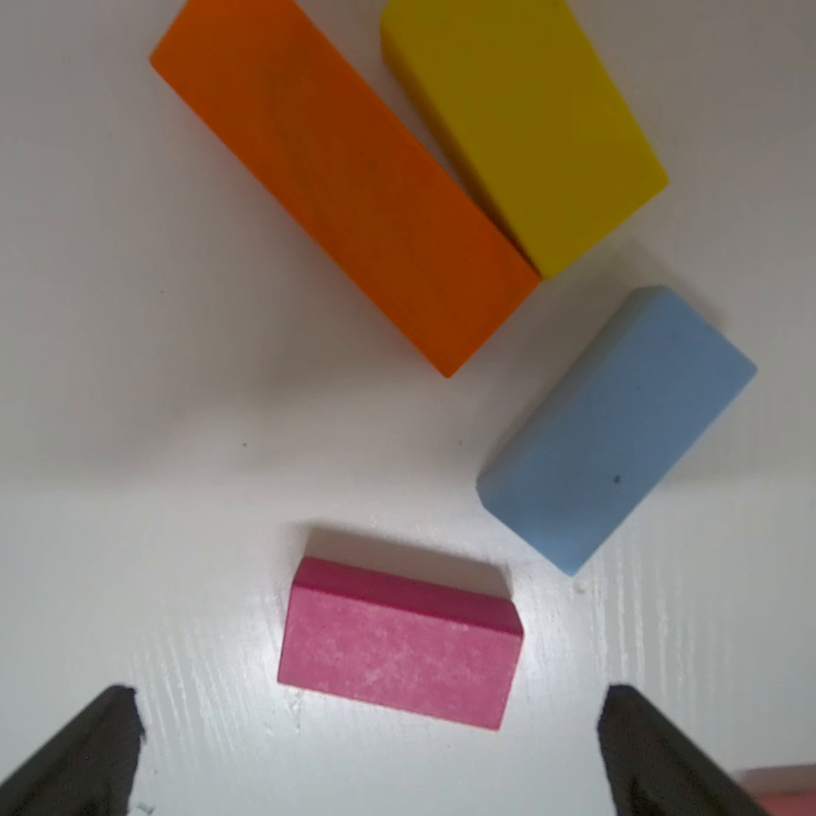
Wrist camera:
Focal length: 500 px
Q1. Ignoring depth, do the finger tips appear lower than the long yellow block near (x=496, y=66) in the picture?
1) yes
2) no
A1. 1)

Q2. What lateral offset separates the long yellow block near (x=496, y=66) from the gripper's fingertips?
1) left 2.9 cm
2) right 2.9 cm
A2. 2)

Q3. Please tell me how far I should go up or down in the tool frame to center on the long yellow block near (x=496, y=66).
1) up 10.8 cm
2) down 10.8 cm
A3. 1)

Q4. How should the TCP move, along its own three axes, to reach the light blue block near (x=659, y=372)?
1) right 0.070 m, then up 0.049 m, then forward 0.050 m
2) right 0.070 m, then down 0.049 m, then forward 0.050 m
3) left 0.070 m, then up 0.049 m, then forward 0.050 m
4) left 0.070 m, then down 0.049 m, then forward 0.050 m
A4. 1)

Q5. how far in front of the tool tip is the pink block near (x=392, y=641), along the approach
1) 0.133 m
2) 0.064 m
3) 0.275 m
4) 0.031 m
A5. 4)

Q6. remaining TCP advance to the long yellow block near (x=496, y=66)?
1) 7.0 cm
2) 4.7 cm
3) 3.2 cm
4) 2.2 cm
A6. 1)

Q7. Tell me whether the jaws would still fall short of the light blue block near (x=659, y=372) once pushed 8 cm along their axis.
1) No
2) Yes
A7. 1)

